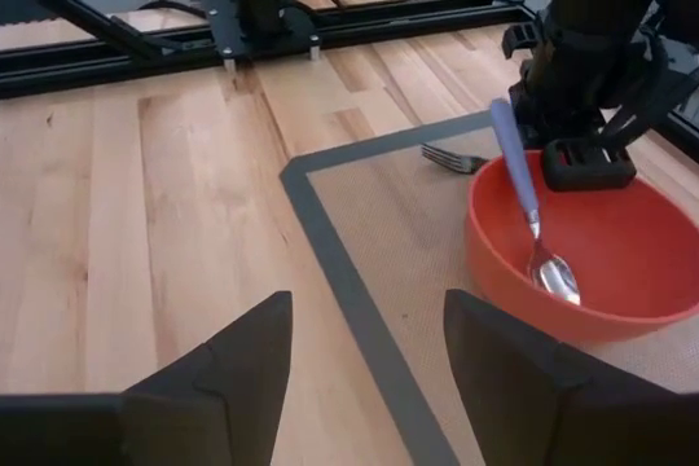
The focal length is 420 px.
Work out how far the gripper fingertips are from the bowl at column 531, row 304. Tell me briefly. Answer: I estimate 16.9 cm.
You're trying to reach the metal fork. Move left or right? Tell me briefly. Answer: Pretty sure it's right.
Project the fingertip-to-spoon vector onto the approach axis: how long is it? Tell me briefly. Answer: I'd say 19.1 cm.
Relative to the hand, does the spoon fall on the left or right? Tell me briefly. Answer: right
